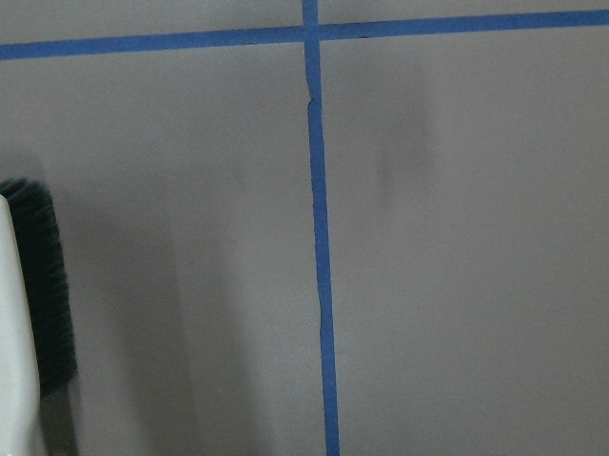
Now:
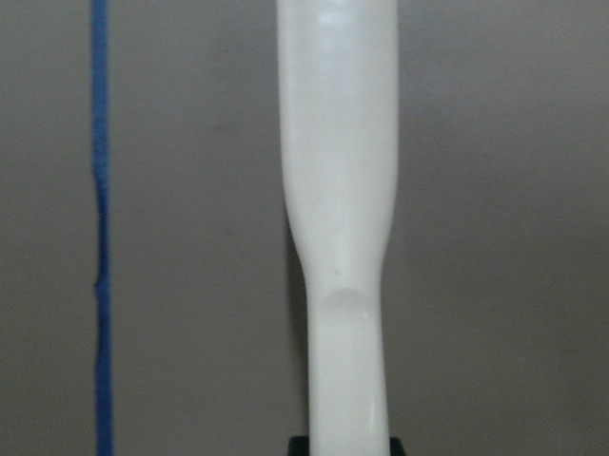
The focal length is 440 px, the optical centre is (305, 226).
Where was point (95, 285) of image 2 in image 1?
out of view
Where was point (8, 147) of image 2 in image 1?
out of view
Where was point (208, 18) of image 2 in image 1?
out of view
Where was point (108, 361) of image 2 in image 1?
out of view
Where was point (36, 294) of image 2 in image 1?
out of view
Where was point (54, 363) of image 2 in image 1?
out of view
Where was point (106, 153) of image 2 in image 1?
out of view
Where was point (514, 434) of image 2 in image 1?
out of view
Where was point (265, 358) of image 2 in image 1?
out of view
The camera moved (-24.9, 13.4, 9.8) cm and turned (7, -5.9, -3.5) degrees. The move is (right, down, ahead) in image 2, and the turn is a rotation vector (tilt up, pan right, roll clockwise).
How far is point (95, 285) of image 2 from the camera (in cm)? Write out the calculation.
In image 1: out of view, so can't triangulate
Estimated depth ≈ 24.8 cm
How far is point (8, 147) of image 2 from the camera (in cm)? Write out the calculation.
In image 1: out of view, so can't triangulate
Estimated depth ≈ 25.3 cm
